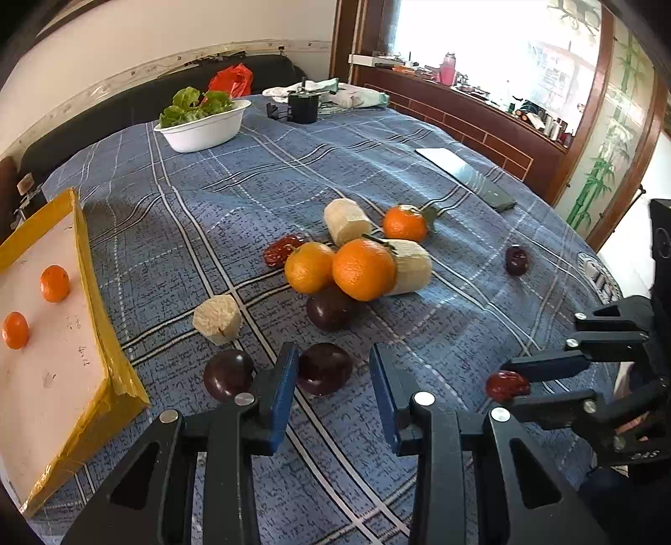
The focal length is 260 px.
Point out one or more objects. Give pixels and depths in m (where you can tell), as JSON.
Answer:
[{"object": "dark plum", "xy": [323, 369], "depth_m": 0.118}, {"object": "pale chunk", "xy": [218, 319], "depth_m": 0.133}, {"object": "yellow tray", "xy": [84, 251]}]

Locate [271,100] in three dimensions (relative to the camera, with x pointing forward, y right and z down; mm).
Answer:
(471, -144, -416)

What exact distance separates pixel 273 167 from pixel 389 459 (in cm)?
29.7

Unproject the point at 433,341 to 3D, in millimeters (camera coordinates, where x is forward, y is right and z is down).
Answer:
(149, 61, 37)

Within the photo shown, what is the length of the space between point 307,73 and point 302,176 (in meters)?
1.657

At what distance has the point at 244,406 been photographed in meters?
0.070

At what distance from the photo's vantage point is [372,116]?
0.439m

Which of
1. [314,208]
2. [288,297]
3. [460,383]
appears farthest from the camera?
[314,208]

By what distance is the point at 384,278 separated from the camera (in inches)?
5.44

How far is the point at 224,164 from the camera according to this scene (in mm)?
270

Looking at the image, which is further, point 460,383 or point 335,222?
point 335,222

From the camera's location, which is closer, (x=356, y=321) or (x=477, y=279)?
(x=356, y=321)

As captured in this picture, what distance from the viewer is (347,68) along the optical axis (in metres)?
1.223

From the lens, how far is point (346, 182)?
0.879 ft

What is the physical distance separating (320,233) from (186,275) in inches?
4.38

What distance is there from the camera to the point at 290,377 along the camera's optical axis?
9.4cm

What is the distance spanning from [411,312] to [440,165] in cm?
26.0

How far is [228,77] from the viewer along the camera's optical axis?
0.741 meters
